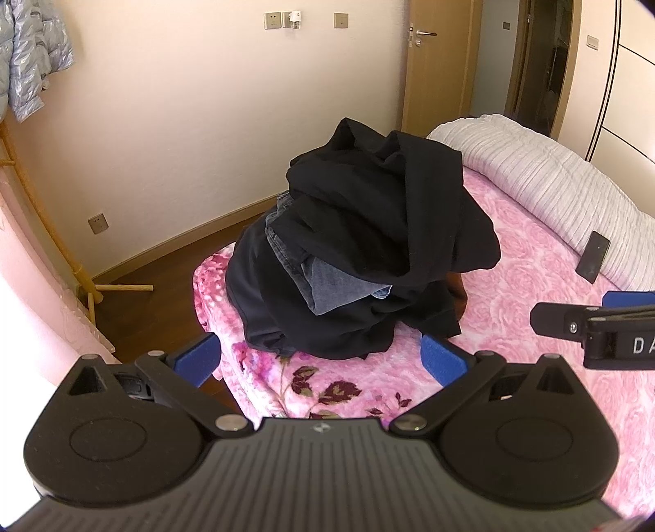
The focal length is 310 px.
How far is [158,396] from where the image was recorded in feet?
0.246

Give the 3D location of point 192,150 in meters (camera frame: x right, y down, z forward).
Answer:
(-0.615, -0.550, 1.263)

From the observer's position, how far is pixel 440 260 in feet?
1.012

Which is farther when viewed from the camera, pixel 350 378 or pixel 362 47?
pixel 362 47

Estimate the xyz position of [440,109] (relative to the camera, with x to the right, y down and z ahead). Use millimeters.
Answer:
(944, -1298, 2142)

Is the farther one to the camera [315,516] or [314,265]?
[314,265]

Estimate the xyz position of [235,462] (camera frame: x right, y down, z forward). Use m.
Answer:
(-0.018, 0.039, 0.050)

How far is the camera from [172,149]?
3.915 ft

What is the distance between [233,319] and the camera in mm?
548

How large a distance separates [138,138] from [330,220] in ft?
3.802

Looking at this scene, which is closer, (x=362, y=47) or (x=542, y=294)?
(x=542, y=294)

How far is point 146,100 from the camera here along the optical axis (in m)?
0.962

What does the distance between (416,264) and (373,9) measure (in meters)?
1.843

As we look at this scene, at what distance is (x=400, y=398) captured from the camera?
0.457 m

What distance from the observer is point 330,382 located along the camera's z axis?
1.545 feet

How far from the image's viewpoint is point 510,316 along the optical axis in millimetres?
632

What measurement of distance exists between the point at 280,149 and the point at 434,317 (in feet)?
4.523

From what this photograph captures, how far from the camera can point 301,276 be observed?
0.450 metres

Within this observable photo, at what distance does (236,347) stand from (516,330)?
2.006 feet

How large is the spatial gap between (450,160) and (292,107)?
56.60 inches

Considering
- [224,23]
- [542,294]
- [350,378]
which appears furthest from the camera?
[224,23]

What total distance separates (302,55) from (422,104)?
109.4 cm

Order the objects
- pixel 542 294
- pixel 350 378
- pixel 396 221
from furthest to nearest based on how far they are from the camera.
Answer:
1. pixel 542 294
2. pixel 350 378
3. pixel 396 221
